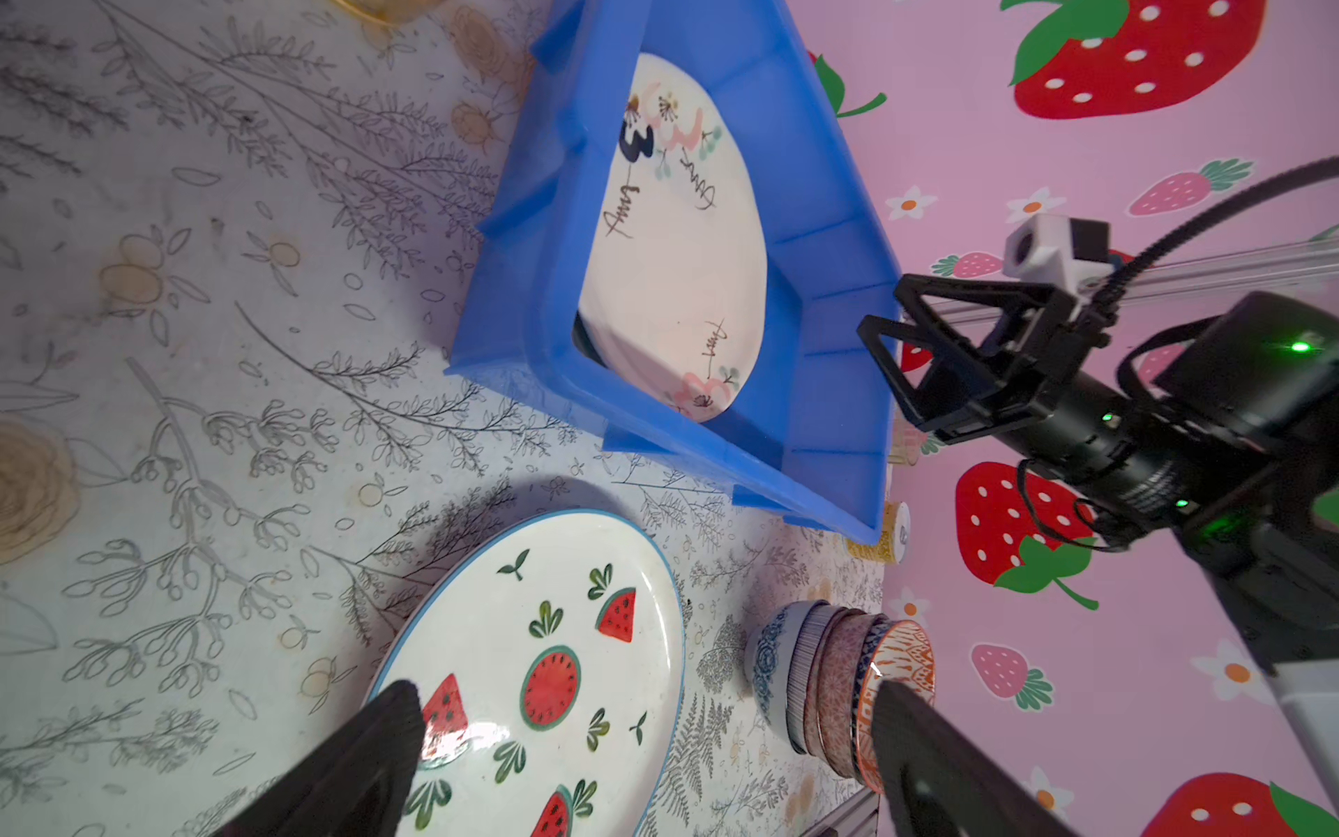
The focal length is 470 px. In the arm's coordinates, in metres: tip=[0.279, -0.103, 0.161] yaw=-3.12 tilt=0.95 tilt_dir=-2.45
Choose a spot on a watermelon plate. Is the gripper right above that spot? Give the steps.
Watermelon plate: at (535, 681)
Where the gripper would land: (369, 587)
Gap right in the picture ≈ 0.081 m
Gap up in the picture ≈ -0.060 m
Picture right, in the arm's axes = (cos(yaw), sin(yaw)) = (cos(-3.12), sin(-3.12)) = (-1.000, -0.022)
Picture up, in the arm's axes = (-sin(yaw), cos(yaw)) = (0.022, -1.000)
Move = gap right * picture right + gap up * picture up = 0.081 * (-1.000, -0.022) + (-0.060) * (0.022, -1.000) = (-0.082, 0.058) m
Goal = tip + move = (0.279, -0.103) + (-0.082, 0.058) = (0.197, -0.045) m
Distance to move = sqrt((-0.082)^2 + 0.058^2) = 0.100 m
Lined up (within 0.02 m)? 0.100 >= 0.02, so no
